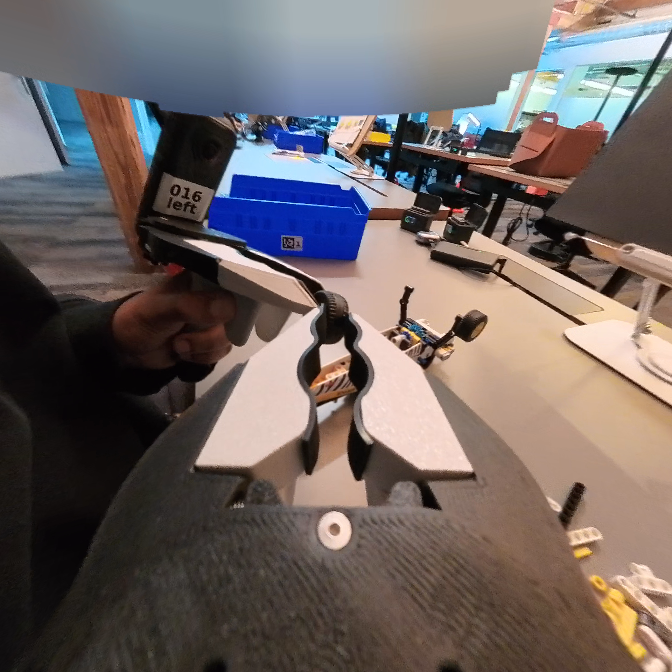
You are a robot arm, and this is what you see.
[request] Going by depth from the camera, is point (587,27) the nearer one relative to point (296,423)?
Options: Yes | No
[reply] No
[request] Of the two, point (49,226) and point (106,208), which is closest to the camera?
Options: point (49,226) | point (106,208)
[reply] point (49,226)
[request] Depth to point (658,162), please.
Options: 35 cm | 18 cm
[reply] 35 cm
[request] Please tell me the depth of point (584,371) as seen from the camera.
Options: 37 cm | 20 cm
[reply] 37 cm
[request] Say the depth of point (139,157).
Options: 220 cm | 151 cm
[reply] 151 cm
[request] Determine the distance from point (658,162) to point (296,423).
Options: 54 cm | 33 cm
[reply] 54 cm
